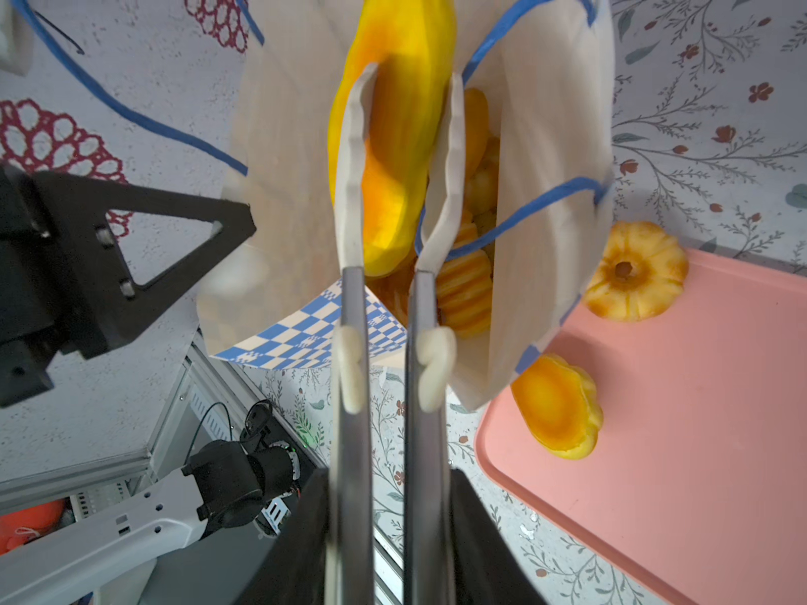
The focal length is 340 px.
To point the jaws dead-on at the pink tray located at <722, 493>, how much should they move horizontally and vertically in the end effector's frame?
27.5cm right, then 17.5cm down
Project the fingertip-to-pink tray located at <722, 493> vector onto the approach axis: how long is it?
11.5cm
